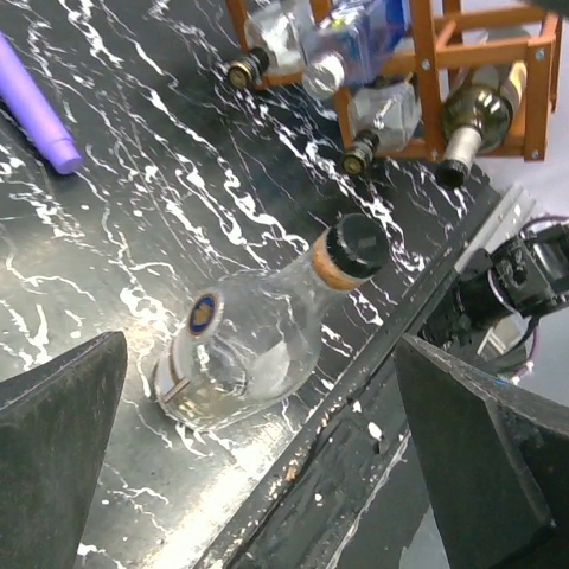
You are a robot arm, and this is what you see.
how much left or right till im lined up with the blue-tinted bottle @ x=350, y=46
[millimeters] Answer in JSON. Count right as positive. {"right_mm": 78}
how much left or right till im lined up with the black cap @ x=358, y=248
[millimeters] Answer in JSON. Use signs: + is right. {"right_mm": 41}
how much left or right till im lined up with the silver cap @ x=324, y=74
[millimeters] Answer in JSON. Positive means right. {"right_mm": 53}
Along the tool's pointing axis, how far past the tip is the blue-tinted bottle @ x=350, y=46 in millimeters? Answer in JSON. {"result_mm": 358}
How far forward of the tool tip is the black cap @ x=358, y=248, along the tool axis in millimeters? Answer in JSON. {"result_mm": 57}
